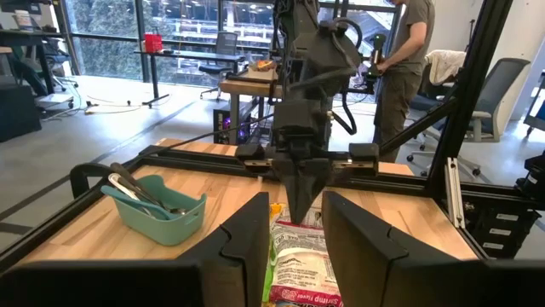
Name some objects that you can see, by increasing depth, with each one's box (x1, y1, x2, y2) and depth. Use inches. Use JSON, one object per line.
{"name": "teal plastic container", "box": [101, 175, 207, 246], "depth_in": 16.9}
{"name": "wooden workbench", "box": [21, 142, 476, 263], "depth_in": 18.4}
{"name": "teal handled utensil", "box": [100, 186, 181, 220], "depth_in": 18.8}
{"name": "wooden workbench", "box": [219, 69, 282, 145], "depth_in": 74.2}
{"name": "office chair", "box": [407, 58, 530, 176], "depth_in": 93.8}
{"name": "black computer tower", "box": [213, 106, 251, 144], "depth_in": 101.9}
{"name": "beige cloth", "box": [425, 49, 466, 85], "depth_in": 119.0}
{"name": "black desk", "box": [0, 30, 57, 94], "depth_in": 120.1}
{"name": "red box", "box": [145, 33, 163, 53], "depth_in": 154.2}
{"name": "black desk", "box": [134, 50, 245, 108], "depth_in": 158.7}
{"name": "office chair", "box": [43, 38, 78, 91], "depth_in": 167.1}
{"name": "office chair", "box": [198, 32, 238, 101], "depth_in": 169.0}

